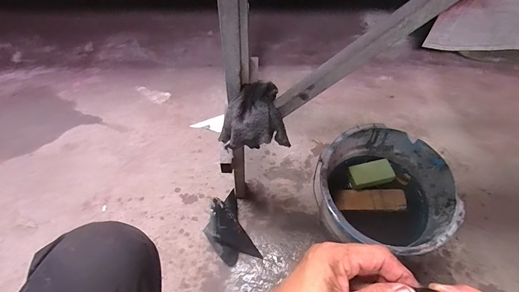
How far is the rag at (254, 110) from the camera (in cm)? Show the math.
Edges: (218, 140), (289, 141)
Physical span ≈ 12.4 cm
Span in the image = sqrt((289 - 218)^2 + (141 - 140)^2) = 71 px
Focal length ≈ 290 px
Depth = focal length * physical span / span in the image = 290 * 12.4 / 71 = 50.6 cm
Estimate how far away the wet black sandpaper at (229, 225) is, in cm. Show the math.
Edges: (232, 189), (262, 258)
Physical span ≈ 18.8 cm
Span in the image = sqrt((262 - 232)^2 + (258 - 189)^2) = 75 px
Depth = focal length * physical span / span in the image = 290 * 18.8 / 75 = 72.7 cm
